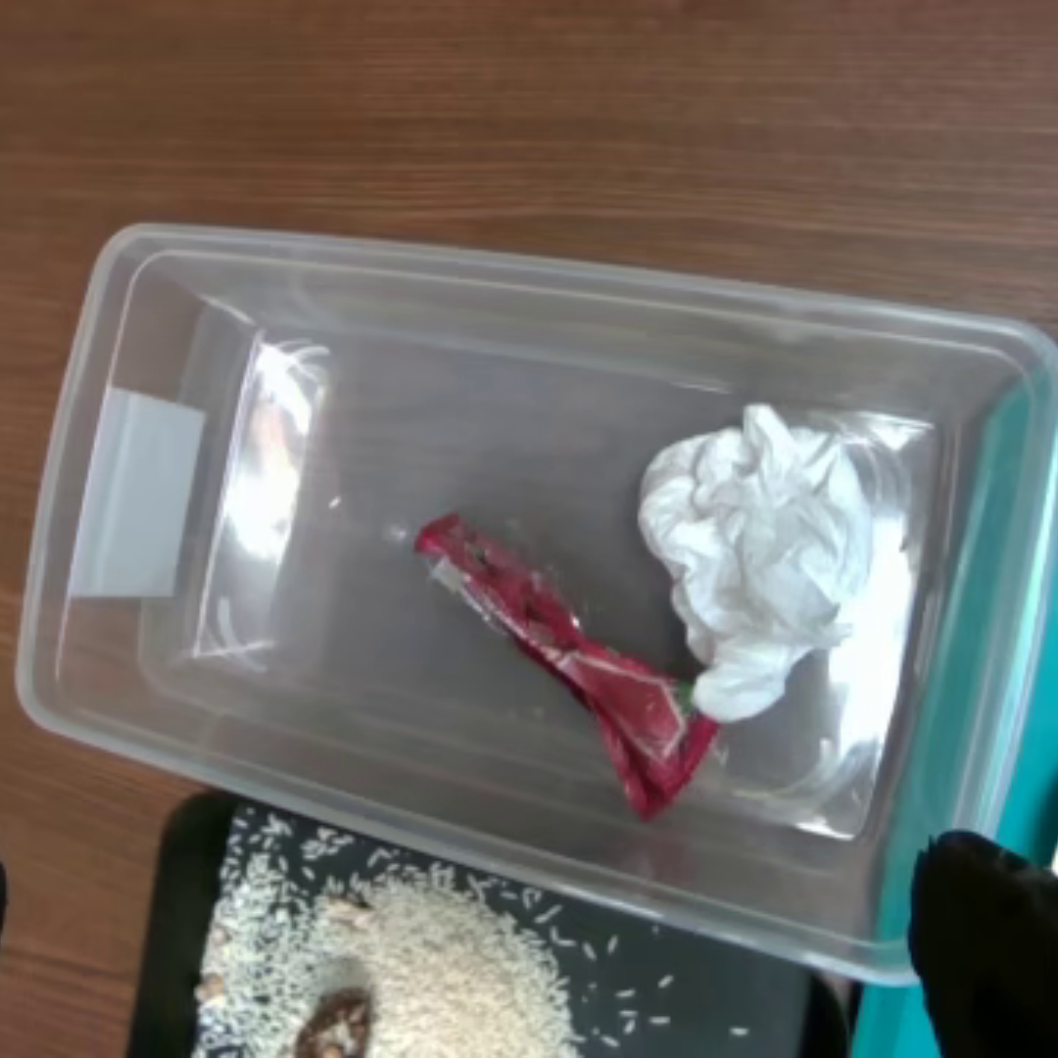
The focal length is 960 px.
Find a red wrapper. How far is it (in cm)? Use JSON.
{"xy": [656, 736], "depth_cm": 35.4}
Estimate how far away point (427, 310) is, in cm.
36.7
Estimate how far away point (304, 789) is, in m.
0.325
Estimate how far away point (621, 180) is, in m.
0.399
